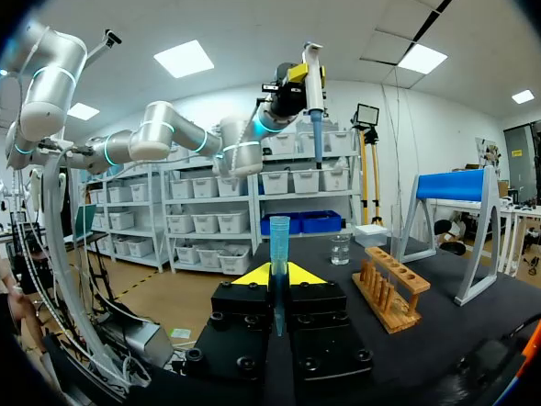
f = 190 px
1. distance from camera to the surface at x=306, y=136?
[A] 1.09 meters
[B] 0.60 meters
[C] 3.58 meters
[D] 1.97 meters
D
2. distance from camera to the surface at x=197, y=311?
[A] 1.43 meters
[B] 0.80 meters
A
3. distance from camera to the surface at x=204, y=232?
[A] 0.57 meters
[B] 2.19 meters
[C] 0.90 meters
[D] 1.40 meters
B
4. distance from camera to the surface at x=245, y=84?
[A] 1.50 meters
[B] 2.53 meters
B
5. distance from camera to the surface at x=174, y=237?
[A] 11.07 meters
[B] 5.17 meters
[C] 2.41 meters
C
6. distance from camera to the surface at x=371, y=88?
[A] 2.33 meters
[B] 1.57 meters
A
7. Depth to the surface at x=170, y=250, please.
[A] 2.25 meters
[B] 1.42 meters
A
